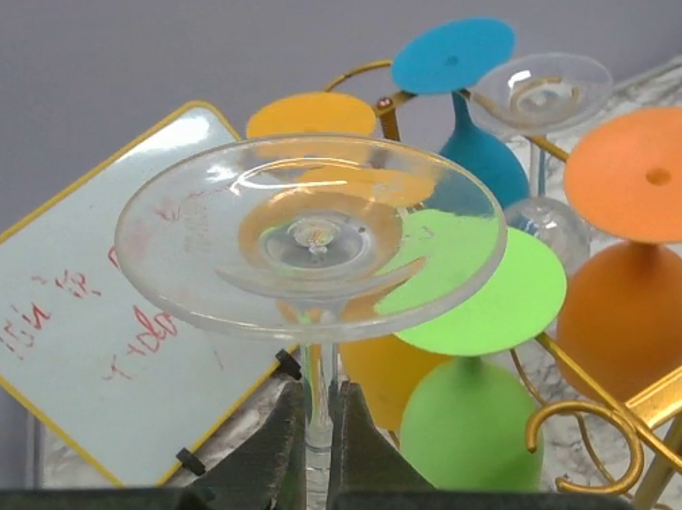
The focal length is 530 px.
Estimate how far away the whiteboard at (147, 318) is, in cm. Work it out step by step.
Physical span ≈ 27.9 cm
Opposite edges: (60, 194), (220, 421)
Span in pixels = sqrt((220 - 60)^2 + (421 - 194)^2) = 278 px
Distance from the camera = focal length * physical span / span in pixels = 530 * 27.9 / 278 = 53.2 cm
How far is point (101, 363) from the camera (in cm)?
52.3
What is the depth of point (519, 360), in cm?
56.7
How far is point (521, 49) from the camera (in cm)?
74.7
